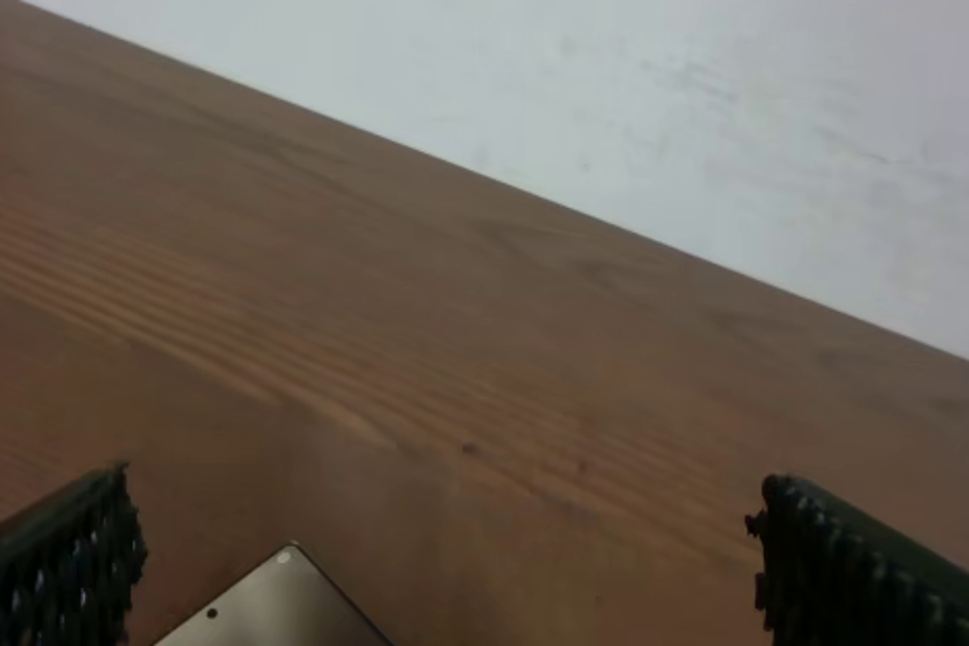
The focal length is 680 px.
jaws-to-phone at (x=285, y=607) translation (inches; count right and up and forward as positive) = [-2.6, -5.6, +3.7]
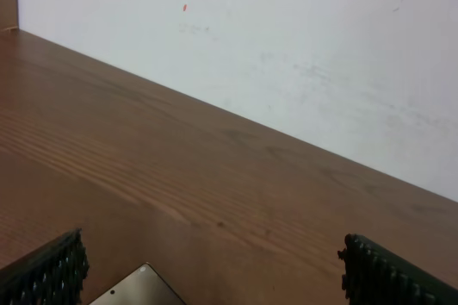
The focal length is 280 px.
jaws-to-phone at (x=143, y=289) translation (inches; positive means right and up and forward) = [-2.7, -5.6, +3.6]
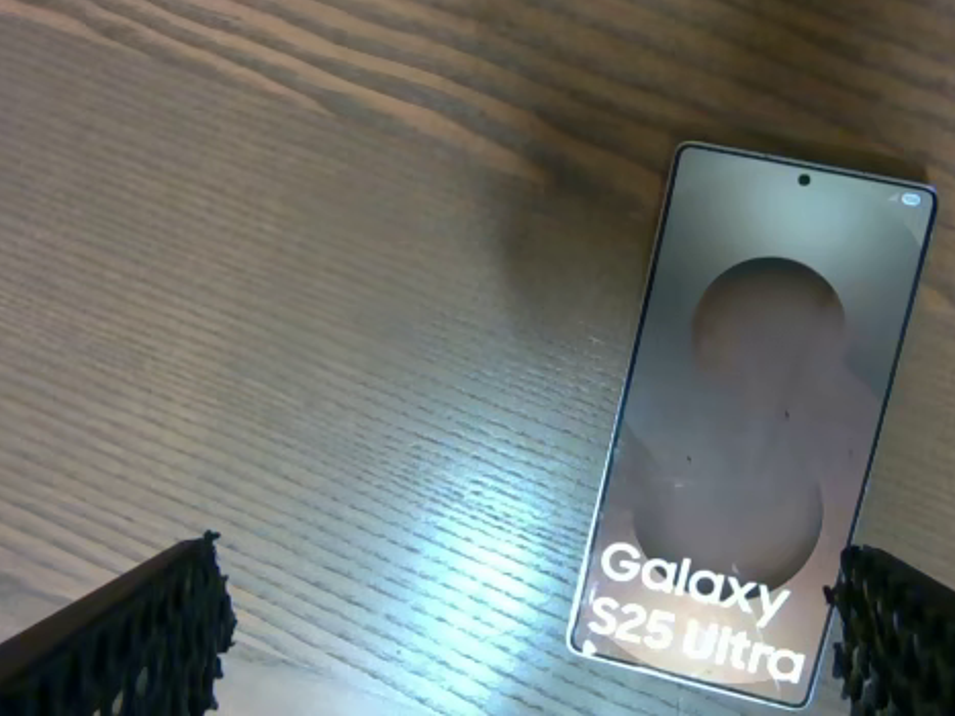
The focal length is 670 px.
jaws-to-phone at (x=792, y=236) translation (inches; use signs: + is right and up and forward) = [+2.8, +0.7, +4.6]
